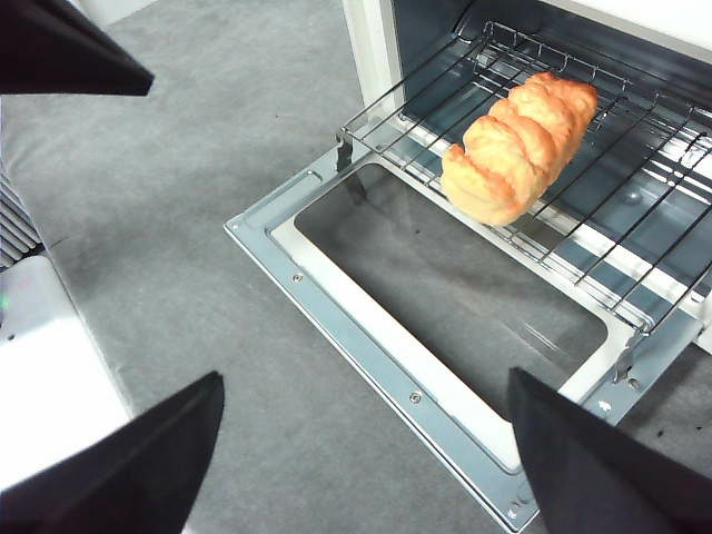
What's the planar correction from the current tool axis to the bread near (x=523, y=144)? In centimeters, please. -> Right: 8.9 cm / up: 3.3 cm.
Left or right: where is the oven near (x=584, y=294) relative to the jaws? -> Right.
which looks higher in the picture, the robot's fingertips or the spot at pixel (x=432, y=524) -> The robot's fingertips.
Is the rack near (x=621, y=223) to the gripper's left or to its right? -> Right.
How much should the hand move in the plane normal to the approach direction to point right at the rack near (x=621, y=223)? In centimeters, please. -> Right: 18.0 cm / down: 2.8 cm.
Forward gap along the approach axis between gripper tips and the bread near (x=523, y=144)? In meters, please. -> 0.187 m.
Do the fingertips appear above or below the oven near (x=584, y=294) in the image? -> Below.
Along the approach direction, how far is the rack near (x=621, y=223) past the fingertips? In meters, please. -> 0.237 m.
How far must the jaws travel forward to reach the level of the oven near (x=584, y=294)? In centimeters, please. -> 18.9 cm.
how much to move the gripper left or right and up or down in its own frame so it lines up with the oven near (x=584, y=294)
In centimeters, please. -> Right: 14.0 cm / down: 6.2 cm.
